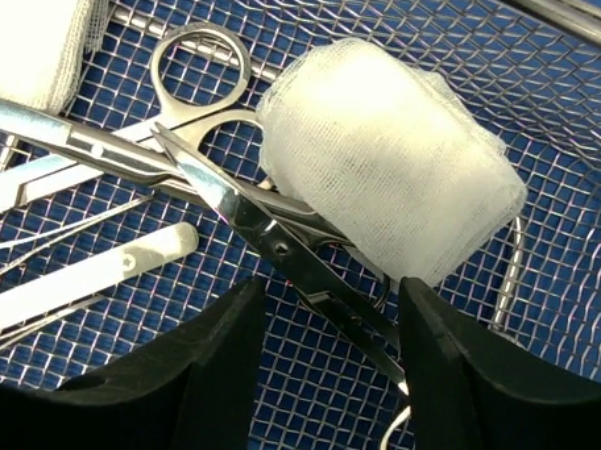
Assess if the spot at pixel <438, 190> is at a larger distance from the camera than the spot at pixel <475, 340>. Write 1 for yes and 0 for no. 1
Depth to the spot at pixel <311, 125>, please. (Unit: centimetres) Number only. 13.8
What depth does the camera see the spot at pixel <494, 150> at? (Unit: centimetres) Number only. 13.9
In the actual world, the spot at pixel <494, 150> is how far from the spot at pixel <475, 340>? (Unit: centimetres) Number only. 6.7
